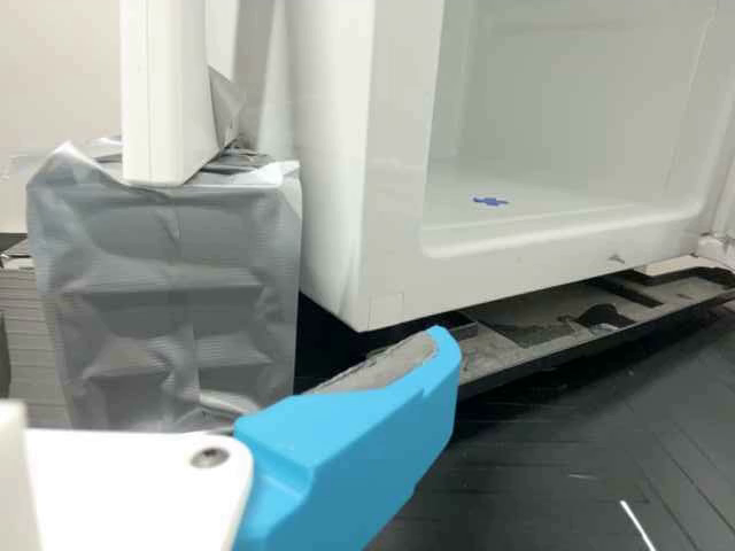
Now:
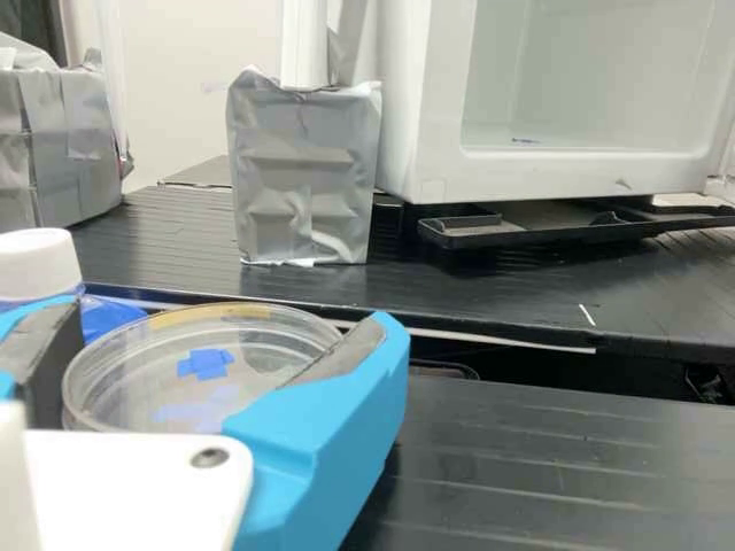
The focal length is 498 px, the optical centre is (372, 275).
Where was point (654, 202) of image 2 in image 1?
[646, 272]
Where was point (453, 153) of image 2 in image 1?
[412, 254]
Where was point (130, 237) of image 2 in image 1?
out of view
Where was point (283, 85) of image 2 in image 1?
[127, 179]
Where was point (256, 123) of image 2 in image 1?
[86, 239]
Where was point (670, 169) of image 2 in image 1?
[664, 233]
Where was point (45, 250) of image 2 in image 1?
out of view
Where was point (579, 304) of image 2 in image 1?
[620, 501]
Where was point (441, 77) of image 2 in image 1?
[391, 150]
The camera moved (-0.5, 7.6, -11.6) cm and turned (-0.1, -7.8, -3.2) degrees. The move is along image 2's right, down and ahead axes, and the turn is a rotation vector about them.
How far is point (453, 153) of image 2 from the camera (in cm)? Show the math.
Match in image 1: (412, 254)
Lens distortion: small
With the camera's turn undone = (412, 254) rotated by (0.1, 7.8, 3.2) degrees = (483, 257)
Parallax in y = 257 - 153 = 104 px
Pixels from centre = 257 - 275 = -18 px
Depth = (focal length * move down - pixels from centre * move ahead) / parallax = (498 * 7.6 - (-18) * (-11.6)) / 104 = (3784.8 - 208.8) / 104 = 3576 / 104 = 34.4 cm
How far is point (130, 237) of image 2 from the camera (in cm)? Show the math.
Match in image 1: out of view, so can't triangulate
Depth by eye ~ 38.2 cm
